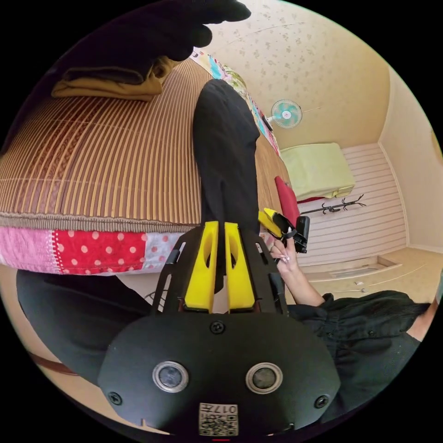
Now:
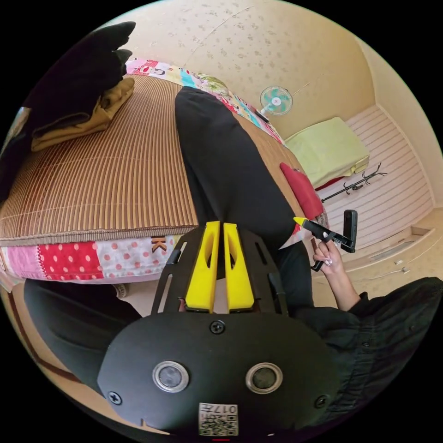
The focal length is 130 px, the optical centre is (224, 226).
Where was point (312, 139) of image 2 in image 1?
[305, 156]
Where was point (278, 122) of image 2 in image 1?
[280, 133]
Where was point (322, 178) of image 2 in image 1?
[304, 194]
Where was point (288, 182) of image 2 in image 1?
[278, 195]
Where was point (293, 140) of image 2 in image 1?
[288, 152]
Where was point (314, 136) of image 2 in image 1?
[308, 155]
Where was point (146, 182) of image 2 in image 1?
[190, 177]
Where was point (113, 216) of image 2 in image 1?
[164, 207]
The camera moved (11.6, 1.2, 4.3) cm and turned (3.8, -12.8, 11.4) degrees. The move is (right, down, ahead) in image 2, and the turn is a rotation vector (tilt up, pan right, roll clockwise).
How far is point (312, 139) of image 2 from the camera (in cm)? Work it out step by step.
Match in image 1: (305, 156)
Lens distortion: too large to triangulate
Depth by eye ~ 156.7 cm
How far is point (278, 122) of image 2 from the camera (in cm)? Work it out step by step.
Match in image 1: (280, 133)
Lens distortion: too large to triangulate
Depth by eye ~ 149.2 cm
